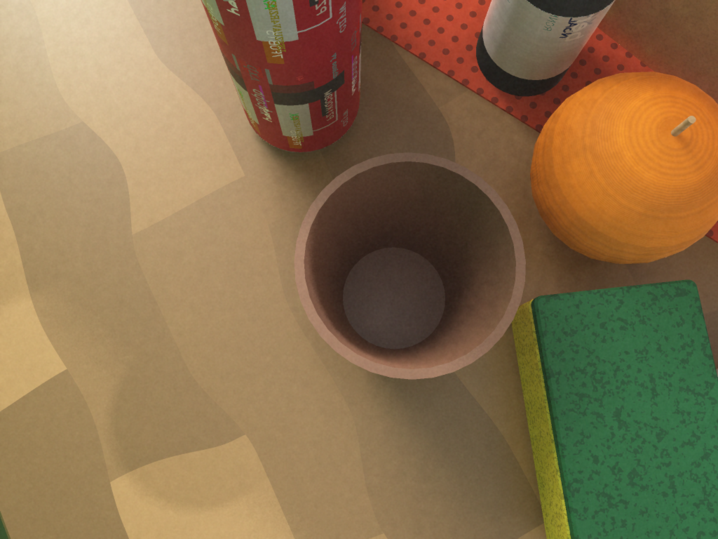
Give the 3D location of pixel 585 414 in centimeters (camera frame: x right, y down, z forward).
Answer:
(8.1, 5.2, 20.9)

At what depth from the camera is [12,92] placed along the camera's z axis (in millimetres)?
271

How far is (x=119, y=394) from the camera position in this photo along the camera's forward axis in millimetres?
244

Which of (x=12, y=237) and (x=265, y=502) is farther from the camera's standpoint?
(x=12, y=237)

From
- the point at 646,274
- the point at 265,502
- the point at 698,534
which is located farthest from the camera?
the point at 646,274

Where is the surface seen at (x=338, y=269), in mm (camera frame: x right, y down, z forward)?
(-8, 0, 232)

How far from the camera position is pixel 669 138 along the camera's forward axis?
19.6cm

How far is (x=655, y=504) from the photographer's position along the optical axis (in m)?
0.203

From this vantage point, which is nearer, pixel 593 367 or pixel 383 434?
pixel 593 367

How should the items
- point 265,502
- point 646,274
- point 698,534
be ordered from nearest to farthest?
point 698,534 → point 265,502 → point 646,274

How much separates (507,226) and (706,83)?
0.491 ft

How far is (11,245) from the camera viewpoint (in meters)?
0.257

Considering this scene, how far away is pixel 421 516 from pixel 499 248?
11.8 cm

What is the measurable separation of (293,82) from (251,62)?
0.016 meters

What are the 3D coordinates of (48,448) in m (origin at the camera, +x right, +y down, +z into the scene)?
(-0.127, 0.073, 0.240)

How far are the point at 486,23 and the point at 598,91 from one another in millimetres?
67

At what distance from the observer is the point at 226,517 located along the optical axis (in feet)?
0.771

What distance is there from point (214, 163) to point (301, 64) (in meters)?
0.089

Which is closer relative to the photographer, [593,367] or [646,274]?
[593,367]

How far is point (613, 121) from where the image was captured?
201 mm

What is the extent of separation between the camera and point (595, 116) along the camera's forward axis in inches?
8.07

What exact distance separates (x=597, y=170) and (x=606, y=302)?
1.97 inches

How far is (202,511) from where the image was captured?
235 mm
